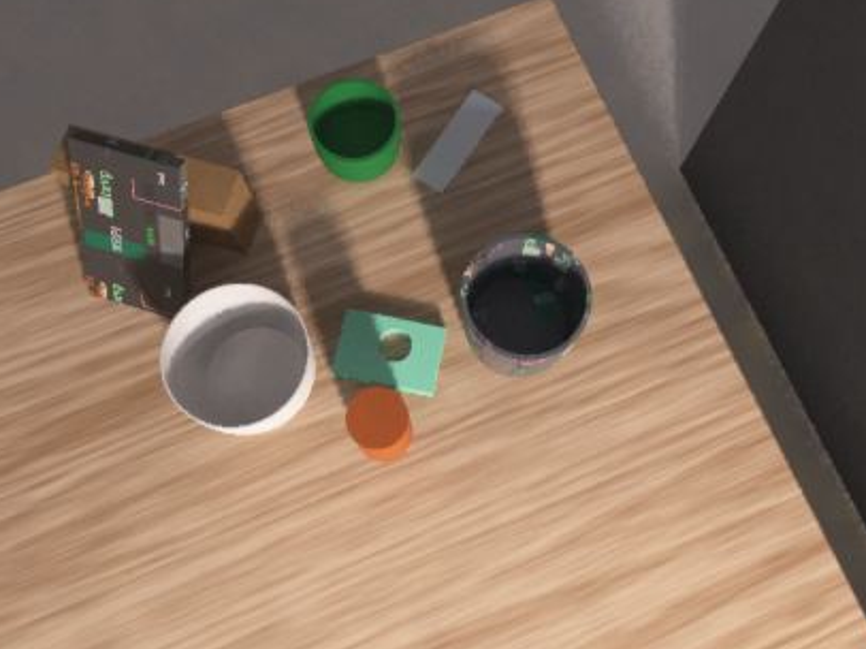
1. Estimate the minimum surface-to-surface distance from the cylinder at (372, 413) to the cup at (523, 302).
6 centimeters
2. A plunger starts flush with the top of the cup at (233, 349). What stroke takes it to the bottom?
7 centimeters
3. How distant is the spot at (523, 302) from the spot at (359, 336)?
12 centimeters
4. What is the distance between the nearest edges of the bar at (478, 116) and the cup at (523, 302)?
7 centimeters
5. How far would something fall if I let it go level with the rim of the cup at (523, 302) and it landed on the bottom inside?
8 centimeters
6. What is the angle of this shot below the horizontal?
76 deg
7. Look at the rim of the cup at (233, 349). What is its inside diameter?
9 centimeters
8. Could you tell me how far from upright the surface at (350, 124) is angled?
89 deg
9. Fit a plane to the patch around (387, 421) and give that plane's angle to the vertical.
90 deg
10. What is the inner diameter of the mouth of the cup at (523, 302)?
8 centimeters
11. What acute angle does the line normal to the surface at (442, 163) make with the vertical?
1 deg
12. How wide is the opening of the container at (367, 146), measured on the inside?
6 centimeters
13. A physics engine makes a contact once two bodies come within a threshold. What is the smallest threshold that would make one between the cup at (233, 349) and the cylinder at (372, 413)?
3 centimeters
